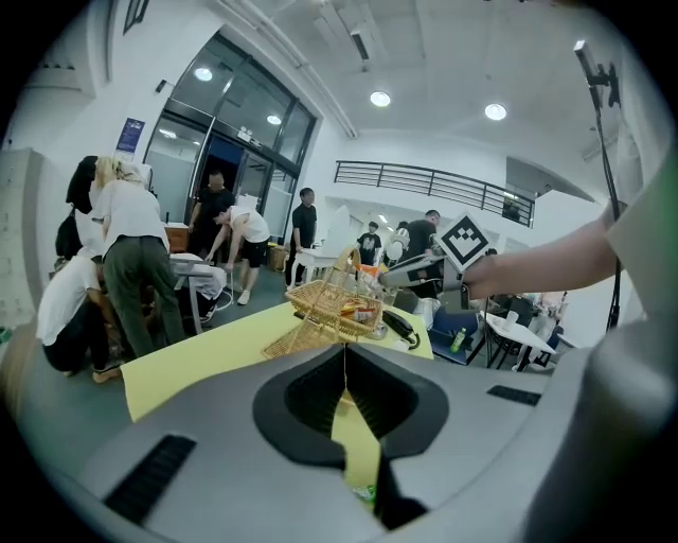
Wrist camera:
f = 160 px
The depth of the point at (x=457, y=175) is 345cm.
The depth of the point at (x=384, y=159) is 416cm.
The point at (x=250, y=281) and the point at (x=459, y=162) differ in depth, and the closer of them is the point at (x=250, y=281).
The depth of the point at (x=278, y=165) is 342cm.
